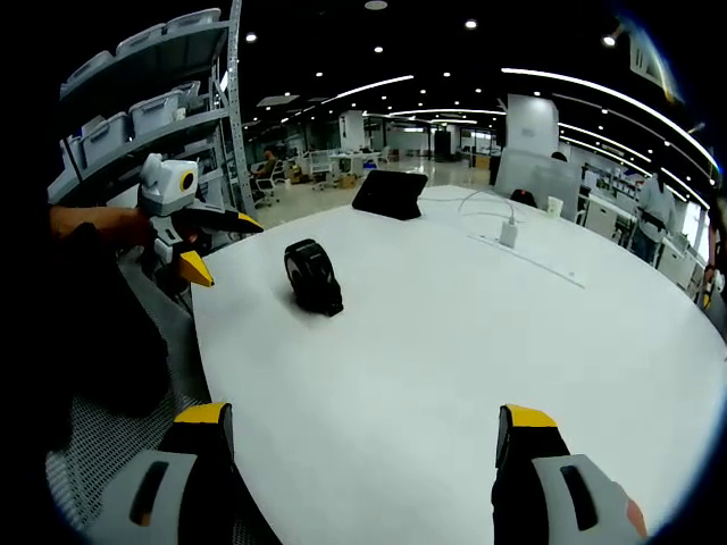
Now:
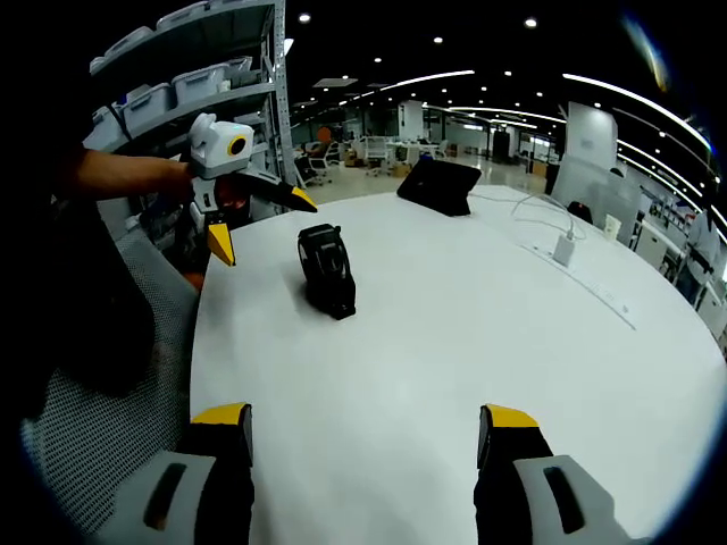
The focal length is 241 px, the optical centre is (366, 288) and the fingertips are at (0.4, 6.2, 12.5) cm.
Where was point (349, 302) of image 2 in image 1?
[338, 301]
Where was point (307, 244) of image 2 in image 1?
[296, 257]
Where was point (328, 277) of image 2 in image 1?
[318, 283]
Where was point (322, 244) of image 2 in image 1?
[310, 256]
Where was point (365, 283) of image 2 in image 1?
[347, 284]
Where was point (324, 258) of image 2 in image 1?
[314, 267]
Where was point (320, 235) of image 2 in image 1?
[307, 248]
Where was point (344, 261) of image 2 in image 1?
[329, 268]
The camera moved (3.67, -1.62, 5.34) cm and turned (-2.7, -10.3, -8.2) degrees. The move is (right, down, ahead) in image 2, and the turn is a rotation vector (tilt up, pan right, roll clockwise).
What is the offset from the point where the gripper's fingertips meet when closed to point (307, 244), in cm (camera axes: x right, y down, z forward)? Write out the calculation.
In image 1: (296, 257)
Lens distortion: small
Without the rotation = (296, 257) rotated by (2.7, 10.3, 8.2) degrees = (346, 240)
Parallax in x = 346 - 307 = 39 px
Pixels from centre = 346 - 366 = -20 px
Depth = (focal length × move right - pixels from centre × move ahead) / parallax = (241 × 3.67 - (-20) × 5.34) / 39 = (884.47 - (-106.8)) / 39 = 991.27 / 39 = 25.4 cm
Right of the camera ≈ -6.4 cm
Down from the camera ≈ -4.8 cm
From the fingertips = (right, down, depth) - fingertips = (-6.4, -4.8, 25.4) - (0.4, 6.2, 12.5) = (-6.8, -11.0, 12.9) cm
If I closed now, would that point be between the fingertips? no
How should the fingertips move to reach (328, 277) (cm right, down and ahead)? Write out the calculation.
In image 1: (318, 283)
Lens distortion: small
Without the rotation = (318, 283) rotated by (2.7, 10.3, 8.2) degrees = (364, 268)
Parallax in x = 364 - 328 = 36 px
Pixels from centre = 364 - 366 = -2 px
Depth = (focal length × move right - pixels from centre × move ahead) / parallax = (241 × 3.67 - (-2) × 5.34) / 36 = (884.47 - (-10.68)) / 36 = 895.15 / 36 = 24.9 cm
Right of the camera = (x - centre x) × depth / focal length = (328 - 366) × 24.9 / 241 = -3.9 cm
Down from the camera = (y - centre y) × depth / focal length = (277 - 288) × 24.9 / 241 = -1.1 cm
From the fingertips = (right, down, depth) - fingertips = (-3.9, -1.1, 24.9) - (0.4, 6.2, 12.5) = (-4.3, -7.3, 12.4) cm
If I closed now, would that point be between the fingertips? no
